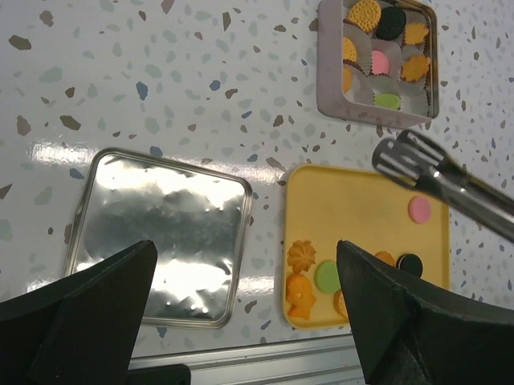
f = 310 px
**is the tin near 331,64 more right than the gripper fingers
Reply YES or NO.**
YES

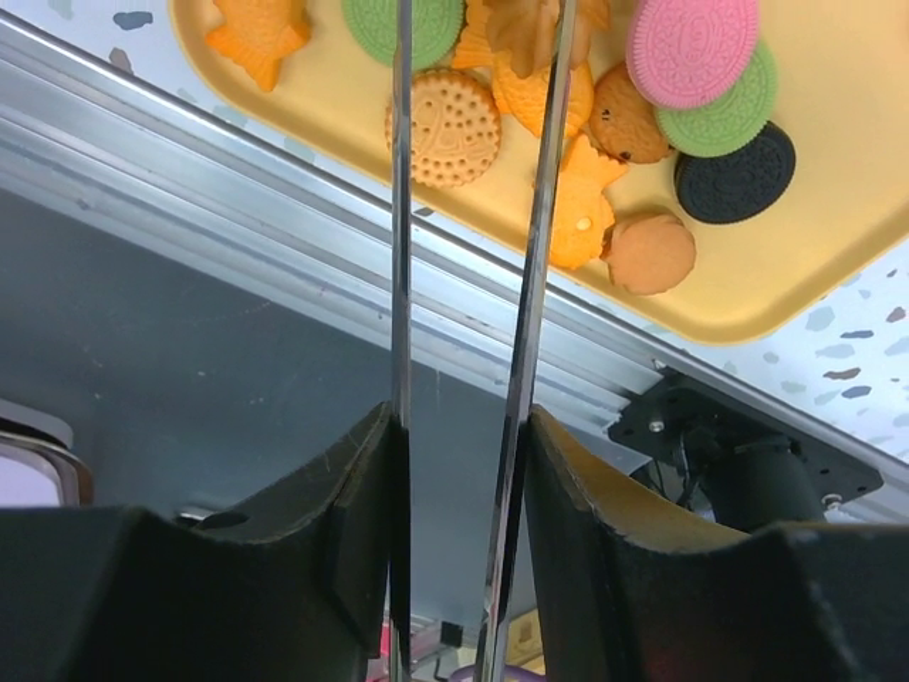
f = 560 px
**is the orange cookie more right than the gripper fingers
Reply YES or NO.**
YES

